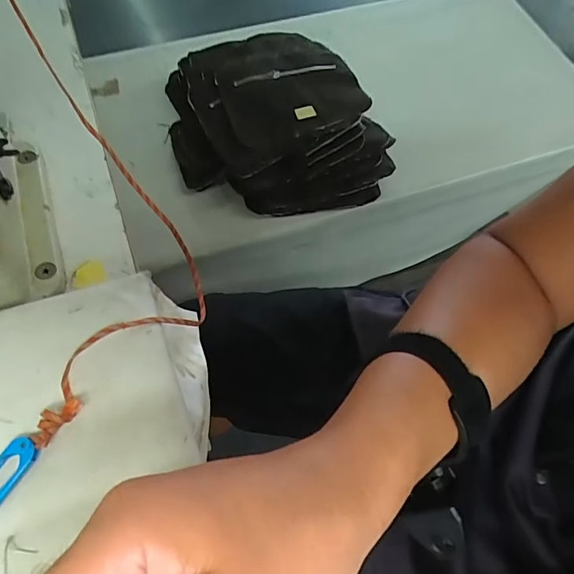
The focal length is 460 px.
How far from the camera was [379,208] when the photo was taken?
677 mm

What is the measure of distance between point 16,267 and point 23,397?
0.302 feet

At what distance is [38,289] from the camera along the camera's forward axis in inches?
13.56

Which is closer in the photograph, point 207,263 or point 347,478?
point 347,478

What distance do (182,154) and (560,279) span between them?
0.498 metres

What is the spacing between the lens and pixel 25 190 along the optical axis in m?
0.380

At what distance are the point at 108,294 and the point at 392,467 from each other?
23.8 centimetres

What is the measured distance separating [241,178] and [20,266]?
339mm

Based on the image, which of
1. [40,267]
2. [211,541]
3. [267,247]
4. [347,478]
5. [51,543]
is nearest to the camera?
[211,541]

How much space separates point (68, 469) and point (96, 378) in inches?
2.19

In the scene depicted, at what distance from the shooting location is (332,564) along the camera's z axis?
0.143 m

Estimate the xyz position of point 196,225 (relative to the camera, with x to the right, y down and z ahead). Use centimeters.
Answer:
(-12.7, -8.7, 63.8)

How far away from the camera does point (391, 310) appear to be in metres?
0.453

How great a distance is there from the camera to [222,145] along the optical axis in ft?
1.920

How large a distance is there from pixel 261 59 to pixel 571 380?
52.4 centimetres

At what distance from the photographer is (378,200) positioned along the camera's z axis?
65.9 centimetres

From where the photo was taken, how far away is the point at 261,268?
2.329 feet

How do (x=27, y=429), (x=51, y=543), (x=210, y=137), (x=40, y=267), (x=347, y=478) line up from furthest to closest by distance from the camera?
(x=210, y=137)
(x=40, y=267)
(x=27, y=429)
(x=51, y=543)
(x=347, y=478)

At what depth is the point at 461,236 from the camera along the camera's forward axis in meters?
0.924

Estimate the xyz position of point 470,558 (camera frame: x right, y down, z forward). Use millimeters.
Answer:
(147, 218, 365)

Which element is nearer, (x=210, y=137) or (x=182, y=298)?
(x=210, y=137)

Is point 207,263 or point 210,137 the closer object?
point 210,137

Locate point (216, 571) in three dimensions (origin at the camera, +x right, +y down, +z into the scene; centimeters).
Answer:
(-2.1, 8.3, 13.4)
